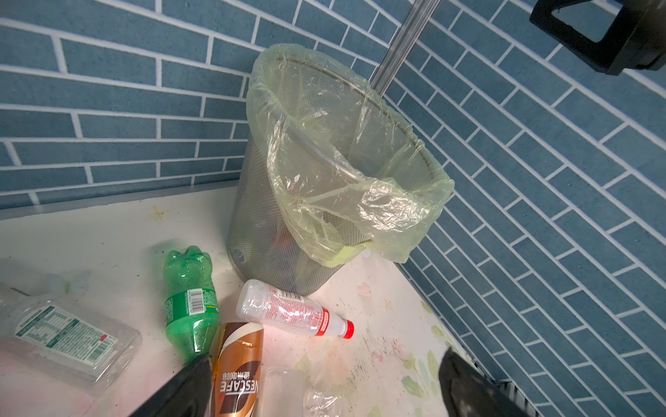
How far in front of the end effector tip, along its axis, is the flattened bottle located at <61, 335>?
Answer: 4.0 inches
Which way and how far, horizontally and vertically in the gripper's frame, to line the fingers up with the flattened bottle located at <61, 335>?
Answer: left: 10.1 inches, down: 4.0 inches
